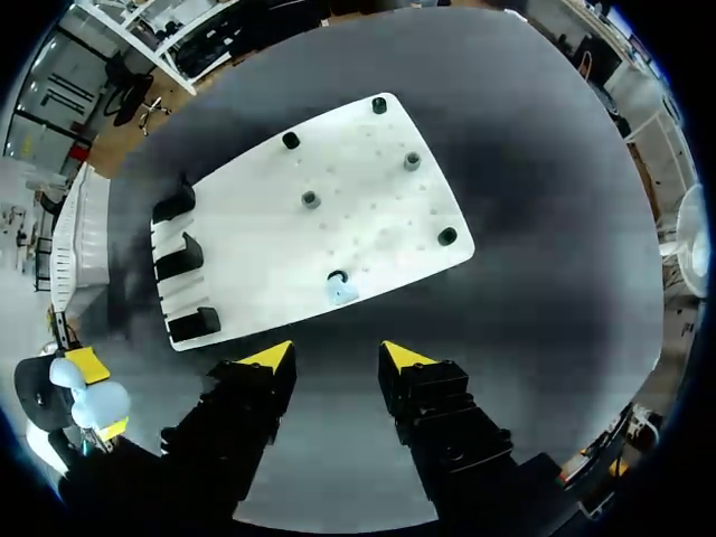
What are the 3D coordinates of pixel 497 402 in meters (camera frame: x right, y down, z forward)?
(0.128, 0.119, 0.142)

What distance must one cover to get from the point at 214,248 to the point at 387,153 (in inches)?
6.60

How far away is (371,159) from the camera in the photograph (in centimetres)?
17.1

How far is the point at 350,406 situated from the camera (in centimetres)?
16.3

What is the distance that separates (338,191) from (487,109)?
0.557ft

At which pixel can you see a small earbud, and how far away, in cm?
[341, 289], 16.3 cm

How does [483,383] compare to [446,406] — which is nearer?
[446,406]

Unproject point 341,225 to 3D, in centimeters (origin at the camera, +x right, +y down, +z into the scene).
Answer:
(-0.2, -2.6, 17.1)

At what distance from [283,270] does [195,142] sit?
20.6 cm

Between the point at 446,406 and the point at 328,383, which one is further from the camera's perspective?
the point at 328,383

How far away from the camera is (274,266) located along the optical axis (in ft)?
0.582

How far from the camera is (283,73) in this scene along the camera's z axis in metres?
0.205

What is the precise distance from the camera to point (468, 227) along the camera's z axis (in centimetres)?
15.9

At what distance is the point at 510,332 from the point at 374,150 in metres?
0.181

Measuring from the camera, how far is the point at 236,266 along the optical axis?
0.183m

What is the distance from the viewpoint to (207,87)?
0.761 feet

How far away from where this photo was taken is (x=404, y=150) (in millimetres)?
168
